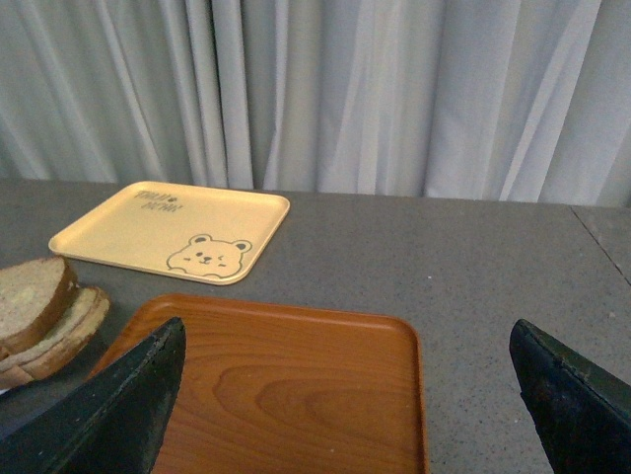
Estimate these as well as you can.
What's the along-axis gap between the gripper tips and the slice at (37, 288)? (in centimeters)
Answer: 21.4
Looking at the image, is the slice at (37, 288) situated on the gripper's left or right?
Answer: left
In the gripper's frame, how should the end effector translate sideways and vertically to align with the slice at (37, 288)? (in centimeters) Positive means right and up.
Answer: [-26.7, -14.9]
